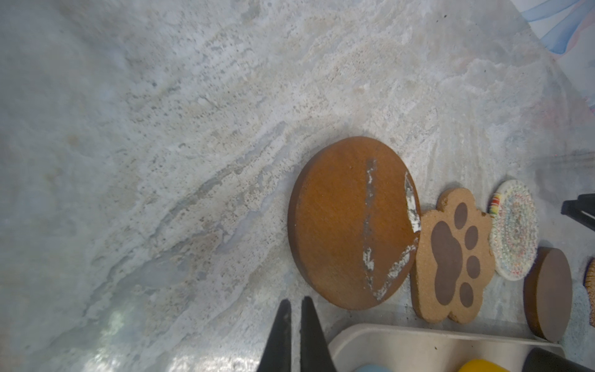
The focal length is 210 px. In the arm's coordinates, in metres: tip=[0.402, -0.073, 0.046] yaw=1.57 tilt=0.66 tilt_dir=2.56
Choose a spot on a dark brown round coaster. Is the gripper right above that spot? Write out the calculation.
Dark brown round coaster: pixel (354, 225)
Spot straight below the gripper: (268, 285)
Gap right in the picture ≈ 0.055 m
Gap up in the picture ≈ 0.032 m
Picture right, in the arm's axes = (cos(yaw), sin(yaw)) = (cos(1.57), sin(1.57)) = (0.001, 1.000)
Picture up, in the arm's axes = (-sin(yaw), cos(yaw)) = (-1.000, 0.001)
Move = gap right × picture right + gap up × picture up = 0.055 × (0.001, 1.000) + 0.032 × (-1.000, 0.001) = (-0.032, 0.055) m
Target = tip + move = (0.402, -0.073) + (-0.032, 0.055) = (0.370, -0.018) m
Length of the move = √((-0.032)² + 0.055²) = 0.064 m
Lined up (within 0.02 m)? 0.064 ≥ 0.02, so no
